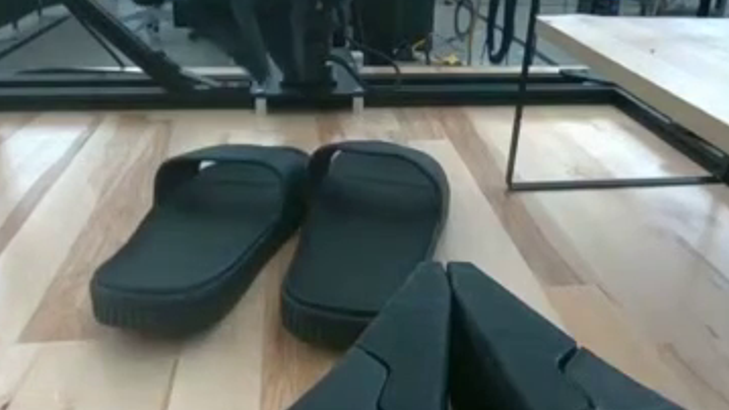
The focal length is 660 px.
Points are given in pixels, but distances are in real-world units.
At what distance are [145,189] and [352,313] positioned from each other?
0.271m

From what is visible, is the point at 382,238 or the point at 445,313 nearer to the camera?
the point at 445,313

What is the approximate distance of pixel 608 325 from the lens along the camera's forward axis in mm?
398

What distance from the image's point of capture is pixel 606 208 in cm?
54.3

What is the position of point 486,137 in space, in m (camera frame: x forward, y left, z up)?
(0.691, -0.129, 0.072)

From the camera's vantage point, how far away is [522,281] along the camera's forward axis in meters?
0.441

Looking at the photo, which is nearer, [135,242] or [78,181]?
[135,242]

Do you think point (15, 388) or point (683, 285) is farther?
point (683, 285)

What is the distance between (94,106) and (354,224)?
432 millimetres

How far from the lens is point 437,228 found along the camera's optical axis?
45.1 cm

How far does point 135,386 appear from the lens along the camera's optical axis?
0.346 meters

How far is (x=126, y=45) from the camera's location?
71.6 centimetres

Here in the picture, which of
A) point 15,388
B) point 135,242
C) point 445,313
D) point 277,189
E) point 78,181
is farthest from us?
point 78,181

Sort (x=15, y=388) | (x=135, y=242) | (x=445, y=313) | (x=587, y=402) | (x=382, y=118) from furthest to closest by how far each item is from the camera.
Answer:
(x=382, y=118) > (x=135, y=242) > (x=15, y=388) > (x=445, y=313) > (x=587, y=402)

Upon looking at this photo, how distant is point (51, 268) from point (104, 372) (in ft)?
0.402

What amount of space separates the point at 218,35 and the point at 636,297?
34.8 centimetres

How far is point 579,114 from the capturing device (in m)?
0.760

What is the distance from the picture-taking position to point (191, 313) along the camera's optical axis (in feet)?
1.214

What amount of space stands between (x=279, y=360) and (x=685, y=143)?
0.510 meters

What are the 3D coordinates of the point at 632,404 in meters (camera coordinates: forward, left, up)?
(0.061, -0.025, -0.019)

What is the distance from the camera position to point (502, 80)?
0.827 meters

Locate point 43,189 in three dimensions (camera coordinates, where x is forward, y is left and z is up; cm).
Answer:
(55.4, 26.5, 1.3)

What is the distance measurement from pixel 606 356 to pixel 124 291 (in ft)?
0.882
